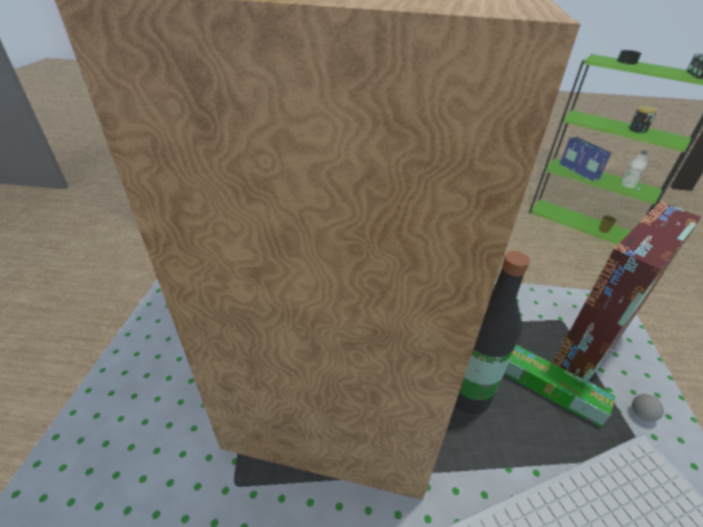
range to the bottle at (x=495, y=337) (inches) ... 22.1
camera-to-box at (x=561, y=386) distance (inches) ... 26.8
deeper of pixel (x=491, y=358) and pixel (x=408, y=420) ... pixel (x=491, y=358)
